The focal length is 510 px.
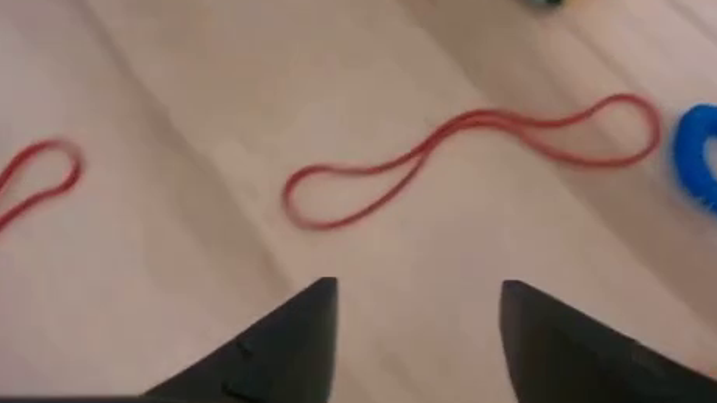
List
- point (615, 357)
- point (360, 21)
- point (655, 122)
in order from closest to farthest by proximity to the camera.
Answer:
point (615, 357) < point (655, 122) < point (360, 21)

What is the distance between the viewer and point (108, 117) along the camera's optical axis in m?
0.232

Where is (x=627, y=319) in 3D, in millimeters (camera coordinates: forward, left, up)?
(182, -101, -44)

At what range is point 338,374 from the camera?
0.191 m

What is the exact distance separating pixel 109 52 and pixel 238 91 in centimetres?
6.8

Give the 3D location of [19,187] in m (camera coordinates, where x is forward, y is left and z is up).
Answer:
(0.229, 0.150, 0.006)

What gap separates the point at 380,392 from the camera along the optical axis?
18.8 centimetres

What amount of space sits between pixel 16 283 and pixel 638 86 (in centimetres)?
27.4

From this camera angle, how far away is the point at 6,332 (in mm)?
213

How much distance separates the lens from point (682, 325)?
0.179 meters

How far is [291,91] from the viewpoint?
0.224 meters

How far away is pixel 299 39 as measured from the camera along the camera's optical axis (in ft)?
0.752

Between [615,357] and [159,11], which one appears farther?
[159,11]

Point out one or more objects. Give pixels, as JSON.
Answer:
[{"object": "long red band", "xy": [467, 120]}]

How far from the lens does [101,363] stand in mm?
205

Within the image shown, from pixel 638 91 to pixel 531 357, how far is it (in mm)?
162

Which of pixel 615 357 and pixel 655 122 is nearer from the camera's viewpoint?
pixel 615 357

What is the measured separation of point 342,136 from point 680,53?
0.478ft
